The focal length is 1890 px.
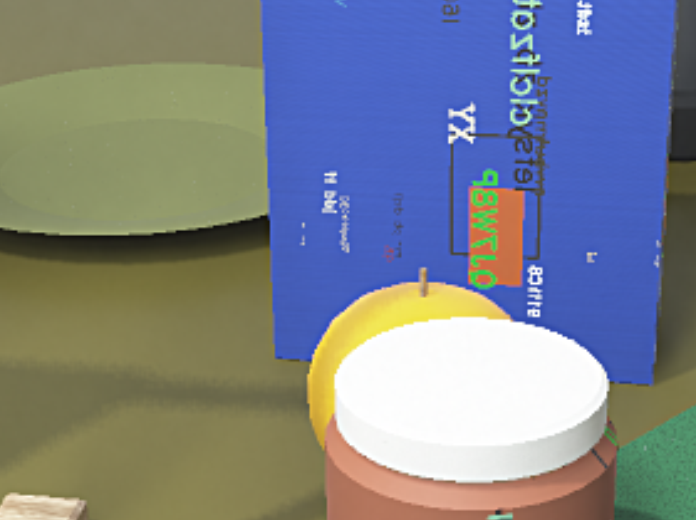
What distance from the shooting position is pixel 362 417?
0.518m

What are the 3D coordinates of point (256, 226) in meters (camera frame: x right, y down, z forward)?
(-0.045, -0.016, 0.922)

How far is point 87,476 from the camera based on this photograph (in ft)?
2.301

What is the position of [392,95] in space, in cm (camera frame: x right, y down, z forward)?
(1.7, -6.3, 73.2)

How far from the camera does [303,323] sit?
0.779m

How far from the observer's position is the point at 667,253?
34.69 inches

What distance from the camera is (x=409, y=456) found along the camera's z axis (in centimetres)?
51.0

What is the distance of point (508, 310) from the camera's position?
0.759 m

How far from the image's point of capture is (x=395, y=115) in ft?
2.411

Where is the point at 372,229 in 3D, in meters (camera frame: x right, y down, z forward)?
(0.010, -0.012, 0.756)

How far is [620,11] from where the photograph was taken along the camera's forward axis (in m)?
0.702

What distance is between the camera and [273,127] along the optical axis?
747mm
